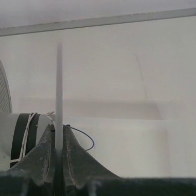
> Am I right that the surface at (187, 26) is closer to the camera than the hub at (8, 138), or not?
no
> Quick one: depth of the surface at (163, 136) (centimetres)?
44.4 centimetres
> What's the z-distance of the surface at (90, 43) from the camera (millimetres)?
504 millimetres
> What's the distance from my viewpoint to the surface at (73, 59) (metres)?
0.484 metres
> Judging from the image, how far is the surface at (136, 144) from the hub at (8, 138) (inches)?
12.5 inches
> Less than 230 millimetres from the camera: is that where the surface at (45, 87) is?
no
